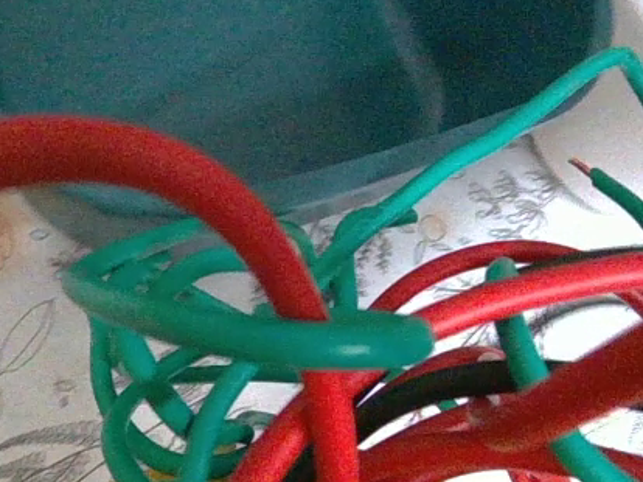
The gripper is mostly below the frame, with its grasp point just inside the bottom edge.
Report the horizontal and vertical correction that brings the gripper in line with the teal tray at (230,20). A rough figure will do. Say it as you would aloud.
=> left one centimetre / up five centimetres
how much further does the gripper need to advance to be level with the teal tray
A rough figure will do. Say it as you would aloud.
=> fourteen centimetres
